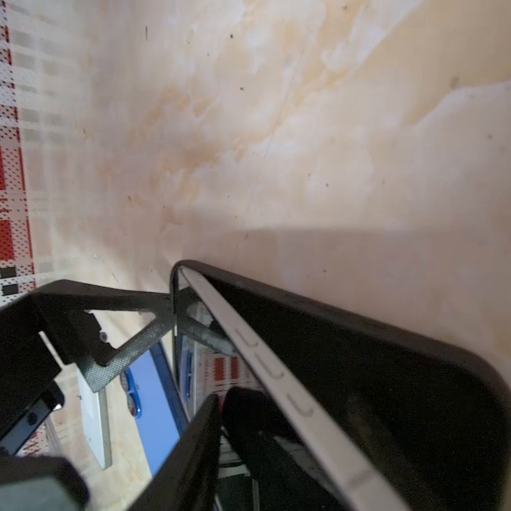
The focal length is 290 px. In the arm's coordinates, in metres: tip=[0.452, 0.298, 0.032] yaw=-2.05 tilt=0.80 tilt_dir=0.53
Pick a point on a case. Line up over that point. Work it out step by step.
Case: at (398, 376)
Spot straight below the gripper: (313, 386)
Offset right in the image: about 0.035 m
Offset up in the image: about 0.020 m
Image right, in the arm's axes = (cos(yaw), sin(yaw)) = (cos(-2.05), sin(-2.05)) = (-0.461, -0.887)
Image up, in the arm's axes = (-sin(yaw), cos(yaw)) = (0.887, -0.461)
Move = offset right * image right + offset up * image up = 0.035 * (-0.461, -0.887) + 0.020 * (0.887, -0.461) = (0.002, -0.040) m
Target = tip + move = (0.452, 0.298) + (0.002, -0.040) = (0.454, 0.258) m
Length of the move = sqrt(0.002^2 + (-0.040)^2) = 0.040 m
Lined up already (within 0.02 m)? 0.040 >= 0.02, so no
